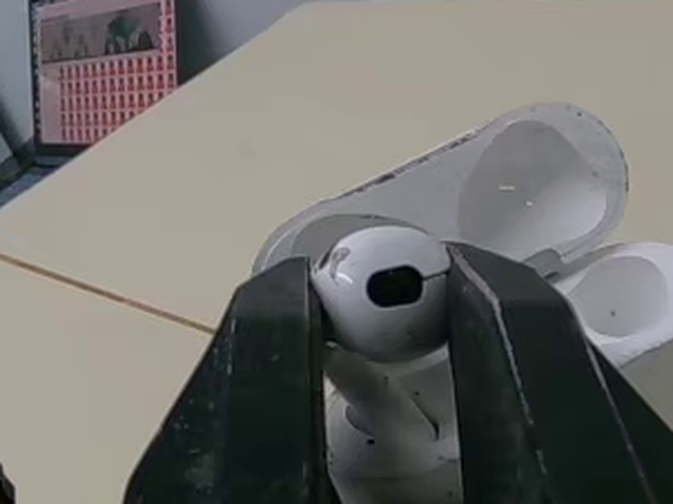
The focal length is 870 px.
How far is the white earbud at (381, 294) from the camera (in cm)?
9.7
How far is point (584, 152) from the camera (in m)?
0.12
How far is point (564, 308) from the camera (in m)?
0.08
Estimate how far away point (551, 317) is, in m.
0.08
